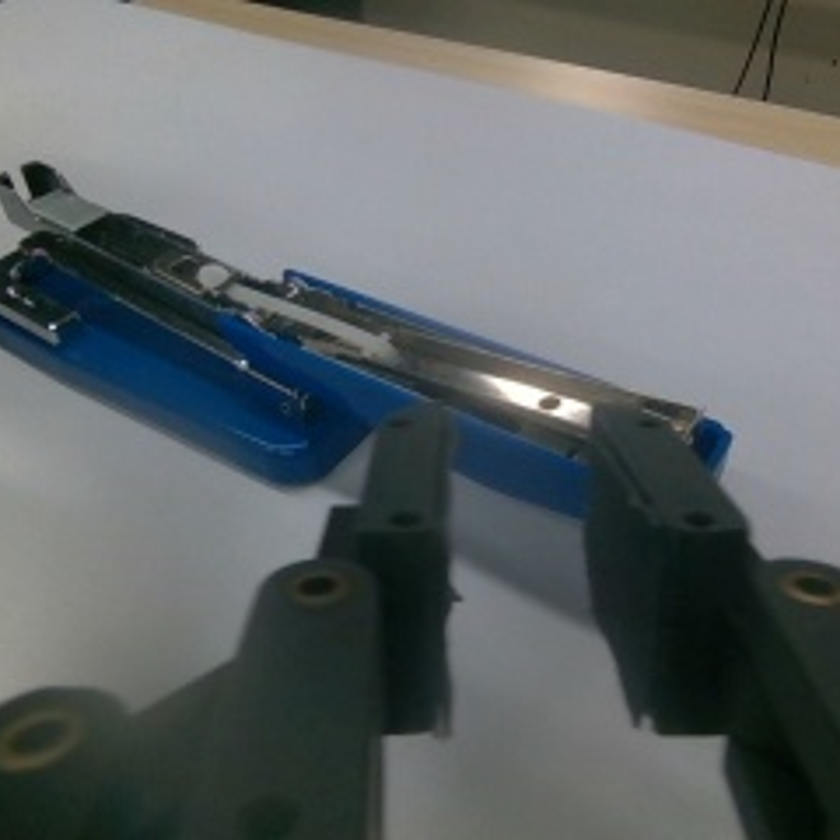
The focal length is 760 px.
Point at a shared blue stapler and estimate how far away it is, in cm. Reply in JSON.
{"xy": [267, 365], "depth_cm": 17.7}
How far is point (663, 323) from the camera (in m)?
0.220
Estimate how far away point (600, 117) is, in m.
0.325
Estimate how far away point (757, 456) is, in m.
0.181
